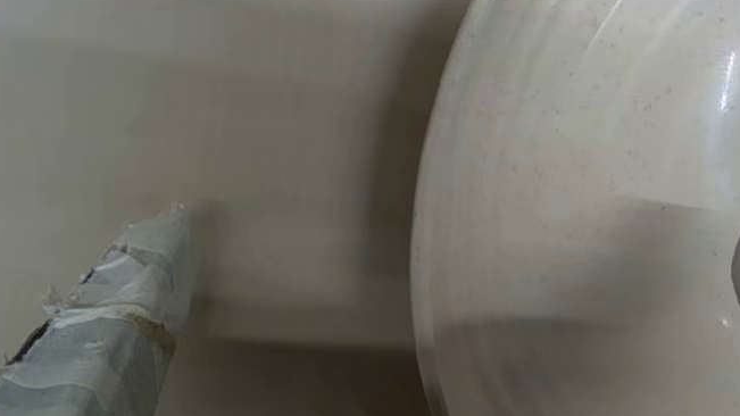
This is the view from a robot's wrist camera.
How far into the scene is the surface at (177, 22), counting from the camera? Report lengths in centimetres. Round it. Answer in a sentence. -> The scene depth at the surface at (177, 22) is 13cm.
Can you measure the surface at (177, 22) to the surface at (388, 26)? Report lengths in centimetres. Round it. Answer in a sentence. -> As the crow flies, the surface at (177, 22) to the surface at (388, 26) is 4cm.
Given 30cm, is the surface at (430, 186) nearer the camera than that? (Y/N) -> Y.
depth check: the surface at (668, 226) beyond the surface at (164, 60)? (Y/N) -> Y.
